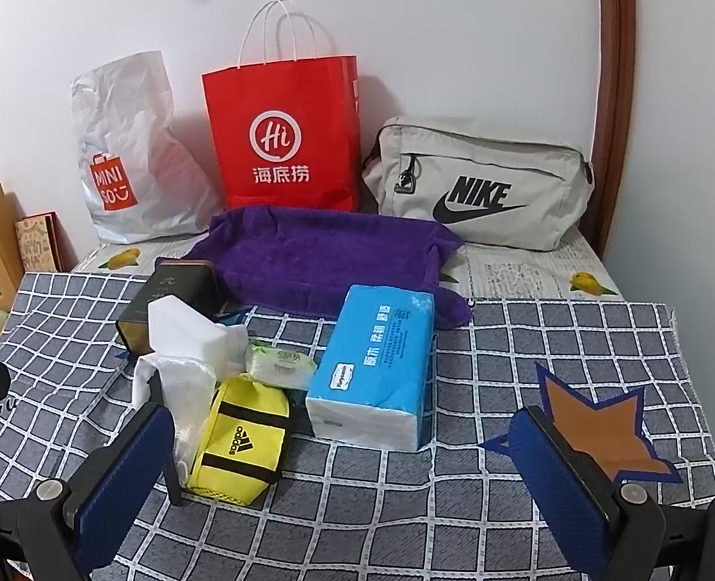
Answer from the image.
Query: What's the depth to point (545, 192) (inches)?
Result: 21.3
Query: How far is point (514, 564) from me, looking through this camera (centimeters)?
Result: 21.4
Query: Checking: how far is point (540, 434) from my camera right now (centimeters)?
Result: 8.8
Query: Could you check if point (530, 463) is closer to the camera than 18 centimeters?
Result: Yes.
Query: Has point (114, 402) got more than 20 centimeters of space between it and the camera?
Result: Yes.
